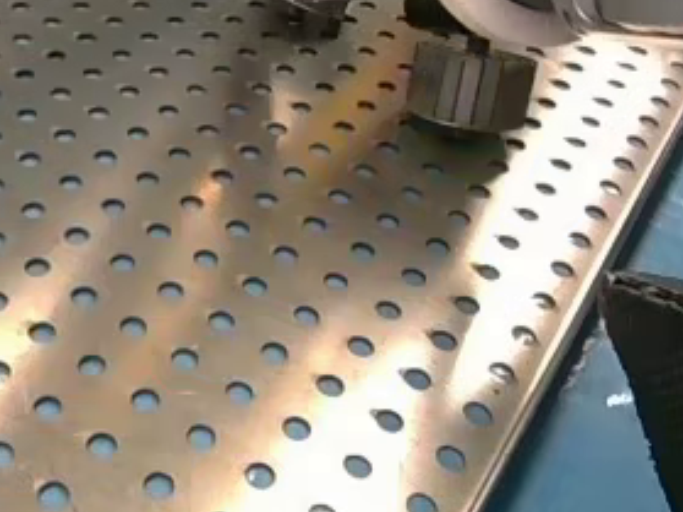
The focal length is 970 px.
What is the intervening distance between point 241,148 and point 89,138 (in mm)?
44

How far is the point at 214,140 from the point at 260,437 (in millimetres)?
102

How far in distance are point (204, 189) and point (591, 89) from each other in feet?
0.45

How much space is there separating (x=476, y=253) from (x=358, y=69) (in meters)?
0.09

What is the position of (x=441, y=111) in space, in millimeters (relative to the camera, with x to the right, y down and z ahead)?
(29, -42, 287)

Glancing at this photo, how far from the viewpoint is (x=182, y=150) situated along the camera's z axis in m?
0.27

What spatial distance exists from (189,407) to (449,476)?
56mm

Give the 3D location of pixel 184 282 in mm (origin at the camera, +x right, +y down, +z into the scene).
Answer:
(-39, 7, 237)

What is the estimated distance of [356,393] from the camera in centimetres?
22.3

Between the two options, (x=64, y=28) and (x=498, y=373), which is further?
(x=64, y=28)

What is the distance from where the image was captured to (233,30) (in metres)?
0.32

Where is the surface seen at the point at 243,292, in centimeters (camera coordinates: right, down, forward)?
(-2.4, 0.9, 23.8)

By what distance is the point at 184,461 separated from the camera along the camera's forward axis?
200mm

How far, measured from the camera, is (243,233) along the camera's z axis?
0.26 meters

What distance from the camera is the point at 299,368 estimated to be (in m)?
0.22

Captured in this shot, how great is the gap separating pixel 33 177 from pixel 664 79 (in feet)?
0.68

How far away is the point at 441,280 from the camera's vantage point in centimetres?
25.3

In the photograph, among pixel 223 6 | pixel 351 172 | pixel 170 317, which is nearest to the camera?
pixel 170 317

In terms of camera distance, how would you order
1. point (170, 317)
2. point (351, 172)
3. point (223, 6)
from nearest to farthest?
1. point (170, 317)
2. point (351, 172)
3. point (223, 6)

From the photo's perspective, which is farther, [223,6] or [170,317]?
[223,6]

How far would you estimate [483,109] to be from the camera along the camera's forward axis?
0.930 feet

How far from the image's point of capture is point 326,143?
0.29 m
